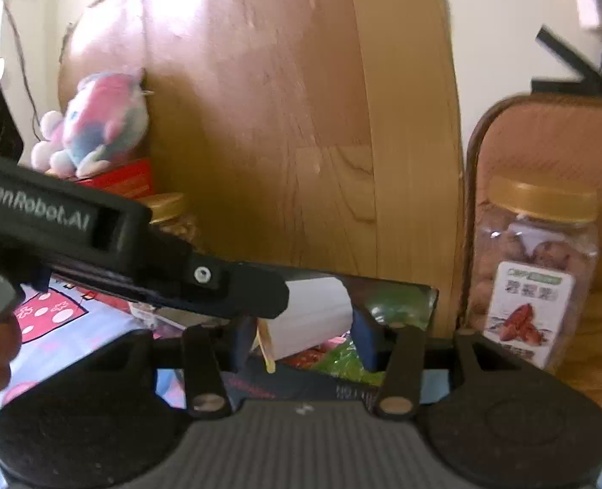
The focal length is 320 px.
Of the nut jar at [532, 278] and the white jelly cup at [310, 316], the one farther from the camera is the nut jar.
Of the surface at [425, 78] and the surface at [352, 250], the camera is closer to the surface at [425, 78].
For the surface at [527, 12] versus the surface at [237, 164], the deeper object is the surface at [237, 164].
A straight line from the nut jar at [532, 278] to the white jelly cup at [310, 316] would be 14.0 cm long.
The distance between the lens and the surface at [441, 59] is 22.1 cm.
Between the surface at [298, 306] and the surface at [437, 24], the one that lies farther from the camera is the surface at [437, 24].
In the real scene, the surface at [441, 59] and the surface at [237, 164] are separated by 25.5 cm, point to point.
